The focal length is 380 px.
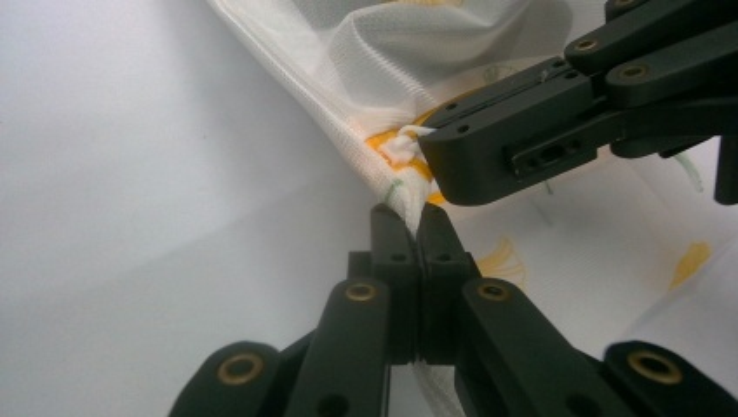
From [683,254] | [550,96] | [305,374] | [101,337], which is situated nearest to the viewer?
[305,374]

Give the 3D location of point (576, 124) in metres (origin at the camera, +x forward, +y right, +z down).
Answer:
(0.080, 0.044, -0.018)

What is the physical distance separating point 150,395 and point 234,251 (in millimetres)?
49

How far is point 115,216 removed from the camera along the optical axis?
0.417 feet

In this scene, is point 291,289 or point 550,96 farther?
point 291,289

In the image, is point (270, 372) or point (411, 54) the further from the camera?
point (411, 54)

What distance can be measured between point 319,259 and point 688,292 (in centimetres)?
19.7

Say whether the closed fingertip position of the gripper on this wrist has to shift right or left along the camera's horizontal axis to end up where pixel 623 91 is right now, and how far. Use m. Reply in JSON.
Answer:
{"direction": "right", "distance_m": 0.050}

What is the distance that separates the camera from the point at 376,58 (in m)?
0.140

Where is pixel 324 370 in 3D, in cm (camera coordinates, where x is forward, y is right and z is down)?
(5.3, -0.6, 2.3)

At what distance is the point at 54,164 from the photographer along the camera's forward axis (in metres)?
0.129

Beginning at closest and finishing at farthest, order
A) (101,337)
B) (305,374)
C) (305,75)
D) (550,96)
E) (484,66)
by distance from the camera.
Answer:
(305,374) < (550,96) < (101,337) < (305,75) < (484,66)

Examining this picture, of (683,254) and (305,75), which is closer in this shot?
(305,75)

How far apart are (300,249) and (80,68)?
113 millimetres

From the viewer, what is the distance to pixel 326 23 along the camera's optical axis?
0.569 ft

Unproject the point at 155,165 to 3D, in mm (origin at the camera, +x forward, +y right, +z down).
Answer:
(139, -79, -16)

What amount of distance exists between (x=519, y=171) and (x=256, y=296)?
9.4 centimetres

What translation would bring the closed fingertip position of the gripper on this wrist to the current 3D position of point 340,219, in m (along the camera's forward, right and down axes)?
(0.036, -0.021, -0.003)

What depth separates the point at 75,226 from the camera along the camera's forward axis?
0.401 ft

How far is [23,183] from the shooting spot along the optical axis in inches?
4.85

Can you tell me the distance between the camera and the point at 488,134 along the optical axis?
0.267 feet

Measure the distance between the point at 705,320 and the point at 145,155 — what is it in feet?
0.898

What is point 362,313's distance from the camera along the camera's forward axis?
0.216 feet

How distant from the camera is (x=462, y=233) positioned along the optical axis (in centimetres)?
16.7

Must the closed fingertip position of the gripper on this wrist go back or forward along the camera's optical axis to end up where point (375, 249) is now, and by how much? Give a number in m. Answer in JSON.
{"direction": "back", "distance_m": 0.028}

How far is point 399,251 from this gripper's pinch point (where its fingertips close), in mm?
29

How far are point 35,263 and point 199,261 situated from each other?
0.046 m
